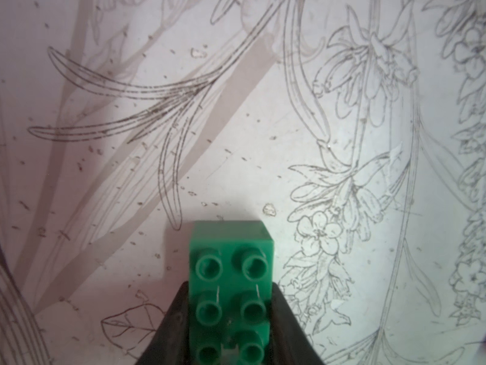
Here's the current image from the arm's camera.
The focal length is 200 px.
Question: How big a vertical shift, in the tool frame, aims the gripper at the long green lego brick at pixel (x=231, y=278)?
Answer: 22 millimeters up

